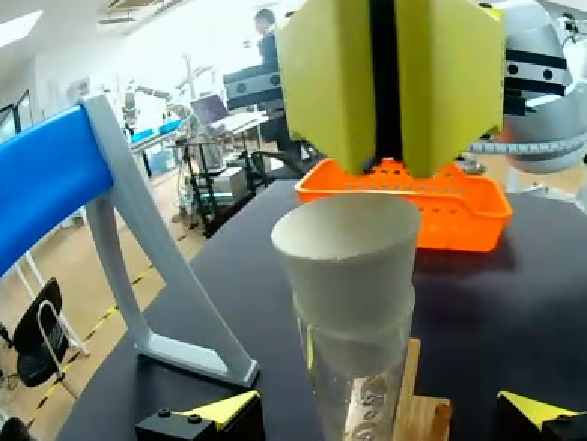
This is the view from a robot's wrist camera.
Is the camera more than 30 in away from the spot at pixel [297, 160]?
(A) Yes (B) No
A
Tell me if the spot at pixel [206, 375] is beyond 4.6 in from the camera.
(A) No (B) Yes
B
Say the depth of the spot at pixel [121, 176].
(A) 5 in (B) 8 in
B
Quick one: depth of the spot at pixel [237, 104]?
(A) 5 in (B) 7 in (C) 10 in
A
